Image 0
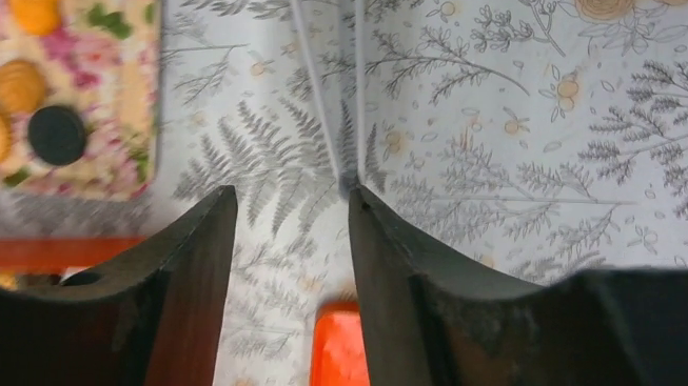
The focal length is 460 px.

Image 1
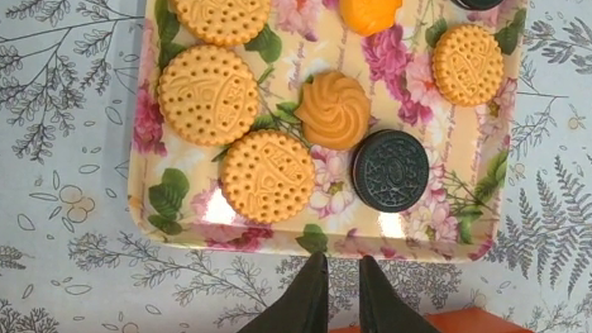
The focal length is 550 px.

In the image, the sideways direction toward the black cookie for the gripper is right.
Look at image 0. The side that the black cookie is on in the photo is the left.
